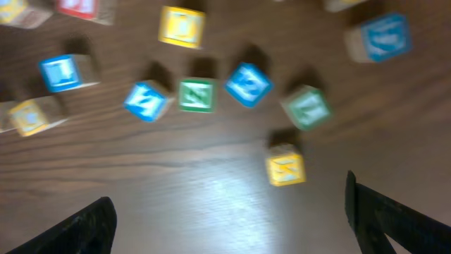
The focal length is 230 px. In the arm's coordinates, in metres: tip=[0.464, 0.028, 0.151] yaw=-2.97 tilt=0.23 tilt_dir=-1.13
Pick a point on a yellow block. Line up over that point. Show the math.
Yellow block: at (285, 165)
Going straight down, the gripper lands at: (232, 127)
Gap right in the picture ≈ 0.053 m
Gap up in the picture ≈ -0.030 m
Picture right, in the arm's axes = (cos(yaw), sin(yaw)) = (cos(-2.97), sin(-2.97)) = (-0.985, -0.171)
Picture up, in the arm's axes = (-sin(yaw), cos(yaw)) = (0.171, -0.985)
Move = gap right * picture right + gap up * picture up = 0.053 * (-0.985, -0.171) + (-0.030) * (0.171, -0.985) = (-0.057, 0.020) m
Target = tip + move = (0.464, 0.028) + (-0.057, 0.020) = (0.407, 0.048) m
Length of the move = sqrt((-0.057)^2 + 0.020^2) = 0.060 m
Lined up before moving (within 0.02 m)? 0.060 >= 0.02, so no
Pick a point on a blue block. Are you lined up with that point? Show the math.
Blue block: at (248, 85)
Going straight down, the gripper lands at: (232, 127)
Gap right in the picture ≈ 0.014 m
Gap up in the picture ≈ 0.046 m
Picture right, in the arm's axes = (cos(yaw), sin(yaw)) = (cos(-2.97), sin(-2.97)) = (-0.985, -0.171)
Picture up, in the arm's axes = (-sin(yaw), cos(yaw)) = (0.171, -0.985)
Move = gap right * picture right + gap up * picture up = 0.014 * (-0.985, -0.171) + 0.046 * (0.171, -0.985) = (-0.006, -0.048) m
Target = tip + move = (0.464, 0.028) + (-0.006, -0.048) = (0.458, -0.020) m
Length of the move = sqrt((-0.006)^2 + (-0.048)^2) = 0.048 m
Lined up (within 0.02 m)? 0.048 >= 0.02, so no
